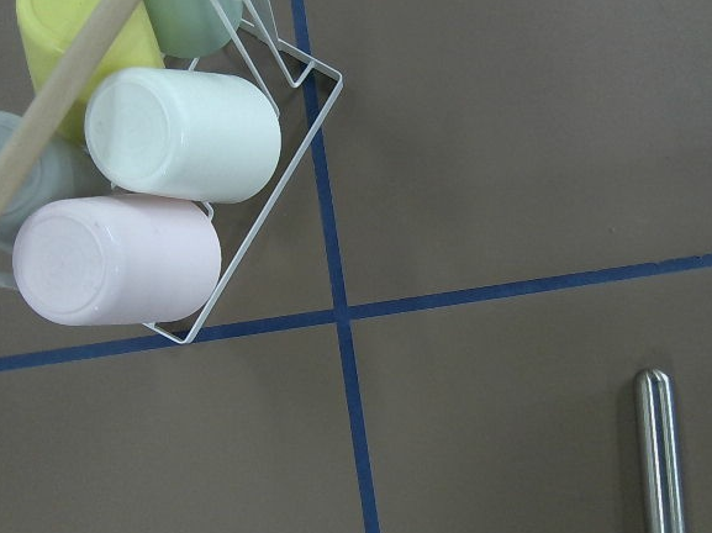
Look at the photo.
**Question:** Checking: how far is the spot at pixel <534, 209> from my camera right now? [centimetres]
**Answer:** 42.3 cm

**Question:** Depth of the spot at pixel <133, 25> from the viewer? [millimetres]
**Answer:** 284 mm

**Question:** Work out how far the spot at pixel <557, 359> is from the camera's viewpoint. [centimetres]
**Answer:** 40.8 cm

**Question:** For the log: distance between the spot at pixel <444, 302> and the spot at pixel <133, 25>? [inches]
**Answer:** 10.2 in

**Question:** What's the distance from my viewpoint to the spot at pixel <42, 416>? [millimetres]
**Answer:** 406 mm

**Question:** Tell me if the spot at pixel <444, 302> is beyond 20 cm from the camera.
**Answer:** Yes

